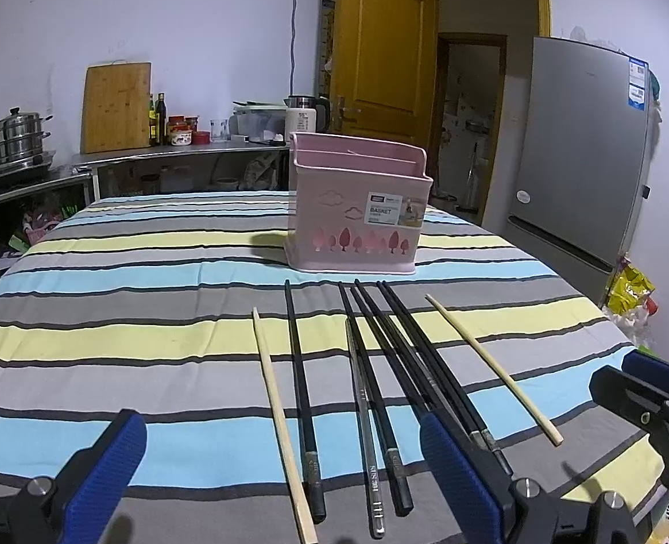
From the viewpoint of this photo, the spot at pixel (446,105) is 350.9 centimeters away.
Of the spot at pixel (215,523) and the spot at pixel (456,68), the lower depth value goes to the spot at pixel (215,523).
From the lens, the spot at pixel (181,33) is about 133.3 centimeters away.
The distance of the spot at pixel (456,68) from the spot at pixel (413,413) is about 410.9 centimeters.
